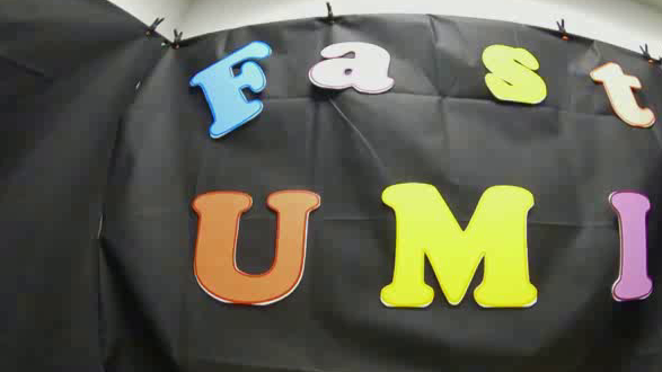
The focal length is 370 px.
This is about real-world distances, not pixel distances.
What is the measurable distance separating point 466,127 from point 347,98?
12.28 inches

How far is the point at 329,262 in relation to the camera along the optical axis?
74.3 centimetres

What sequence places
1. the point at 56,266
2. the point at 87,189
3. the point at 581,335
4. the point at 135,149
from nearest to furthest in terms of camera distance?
the point at 581,335 < the point at 56,266 < the point at 87,189 < the point at 135,149

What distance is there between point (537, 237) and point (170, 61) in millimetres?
1220

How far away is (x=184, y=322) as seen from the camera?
73.4 centimetres

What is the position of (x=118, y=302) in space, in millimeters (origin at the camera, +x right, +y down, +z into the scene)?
(-535, 299, 745)

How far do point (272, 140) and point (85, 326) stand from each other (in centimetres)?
70.5

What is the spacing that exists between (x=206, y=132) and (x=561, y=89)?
3.293ft

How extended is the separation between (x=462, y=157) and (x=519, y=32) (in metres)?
0.650

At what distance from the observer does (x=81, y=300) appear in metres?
0.675

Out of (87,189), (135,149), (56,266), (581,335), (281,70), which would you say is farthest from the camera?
(281,70)

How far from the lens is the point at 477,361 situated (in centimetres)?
59.4

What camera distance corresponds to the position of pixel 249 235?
0.804 metres

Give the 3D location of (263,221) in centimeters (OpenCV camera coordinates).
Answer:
(-15.5, 8.9, 81.3)

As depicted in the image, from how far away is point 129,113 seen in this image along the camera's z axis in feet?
3.148

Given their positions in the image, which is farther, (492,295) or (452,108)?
(452,108)

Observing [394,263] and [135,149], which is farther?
[135,149]

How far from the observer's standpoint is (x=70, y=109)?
777 millimetres

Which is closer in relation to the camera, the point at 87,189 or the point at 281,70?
the point at 87,189

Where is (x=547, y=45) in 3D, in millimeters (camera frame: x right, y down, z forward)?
(684, -577, 947)

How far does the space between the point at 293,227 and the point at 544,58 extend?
37.50 inches

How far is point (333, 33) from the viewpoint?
107.4 centimetres

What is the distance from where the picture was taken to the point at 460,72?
93.1cm
